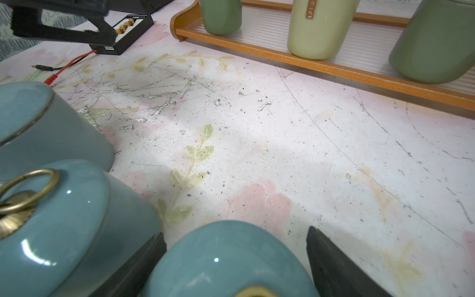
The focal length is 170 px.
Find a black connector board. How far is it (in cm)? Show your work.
Pixel: (134, 28)
Endpoints: (99, 54), (149, 14)
Span in the image = √((149 - 99)² + (54 - 14)²) = 64 px
Physical span ≈ 14.8 cm
Distance = focal length × physical span / span in the image = 170 × 14.8 / 64 = 39.3 cm
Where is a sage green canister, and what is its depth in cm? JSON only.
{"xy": [221, 12], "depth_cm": 27.9}
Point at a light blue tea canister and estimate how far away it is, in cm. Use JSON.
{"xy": [70, 236], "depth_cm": 7.7}
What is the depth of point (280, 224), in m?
0.148
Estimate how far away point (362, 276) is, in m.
0.061
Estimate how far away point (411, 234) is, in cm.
13.5
